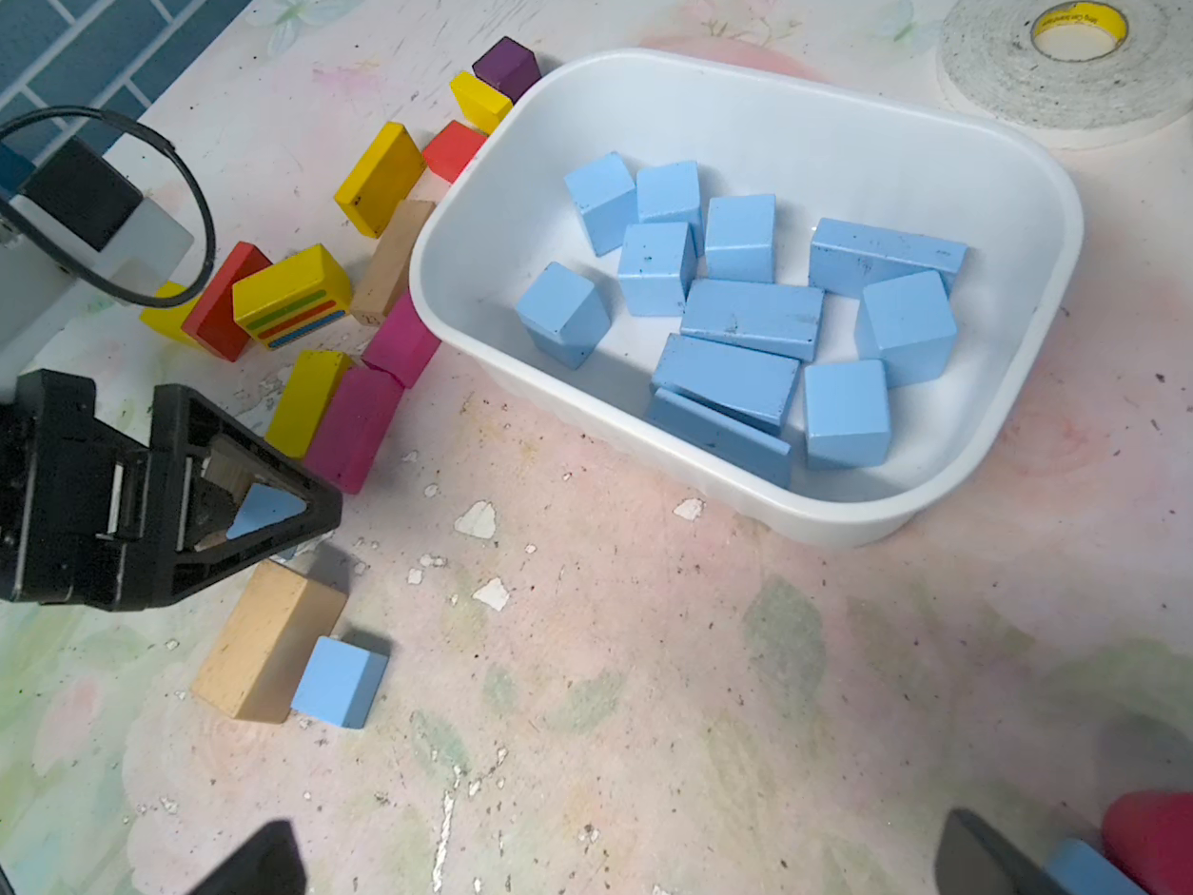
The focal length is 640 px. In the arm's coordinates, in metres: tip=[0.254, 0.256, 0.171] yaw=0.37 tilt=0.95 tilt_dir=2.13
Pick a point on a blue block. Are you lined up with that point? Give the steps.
Blue block: at (908, 321)
Spot straight below the gripper: (713, 830)
Error right in the picture ≈ 0.091 m
Error up in the picture ≈ 0.169 m
Picture right, in the arm's axes = (cos(yaw), sin(yaw)) = (cos(0.37), sin(0.37)) = (0.932, 0.362)
Picture up, in the arm's axes = (-sin(yaw), cos(yaw)) = (-0.362, 0.932)
Move = error right × picture right + error up × picture up = 0.091 × (0.932, 0.362) + 0.169 × (-0.362, 0.932) = (0.024, 0.190) m
Target = tip + move = (0.254, 0.256) + (0.024, 0.190) = (0.278, 0.446) m
Length of the move = √(0.024² + 0.190²) = 0.192 m
Lined up (within 0.02 m)? 0.192 ≥ 0.02, so no
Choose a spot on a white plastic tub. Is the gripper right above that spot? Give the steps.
White plastic tub: at (856, 159)
Spot straight below the gripper: (713, 830)
Error right in the picture ≈ 0.084 m
Error up in the picture ≈ 0.246 m
Picture right, in the arm's axes = (cos(yaw), sin(yaw)) = (cos(0.37), sin(0.37)) = (0.932, 0.362)
Picture up, in the arm's axes = (-sin(yaw), cos(yaw)) = (-0.362, 0.932)
Move = error right × picture right + error up × picture up = 0.084 × (0.932, 0.362) + 0.246 × (-0.362, 0.932) = (-0.011, 0.260) m
Target = tip + move = (0.254, 0.256) + (-0.011, 0.260) = (0.243, 0.516) m
Length of the move = √((-0.011)² + 0.260²) = 0.260 m
Lined up (within 0.02 m)? 0.260 ≥ 0.02, so no
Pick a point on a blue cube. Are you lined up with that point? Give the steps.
Blue cube: at (603, 190)
Spot straight below the gripper: (713, 830)
Error right in the picture ≈ -0.034 m
Error up in the picture ≈ 0.269 m
Picture right, in the arm's axes = (cos(yaw), sin(yaw)) = (cos(0.37), sin(0.37)) = (0.932, 0.362)
Picture up, in the arm's axes = (-sin(yaw), cos(yaw)) = (-0.362, 0.932)
Move = error right × picture right + error up × picture up = -0.034 × (0.932, 0.362) + 0.269 × (-0.362, 0.932) = (-0.129, 0.238) m
Target = tip + move = (0.254, 0.256) + (-0.129, 0.238) = (0.125, 0.494) m
Length of the move = √((-0.129)² + 0.238²) = 0.271 m
Lined up (within 0.02 m)? 0.271 ≥ 0.02, so no
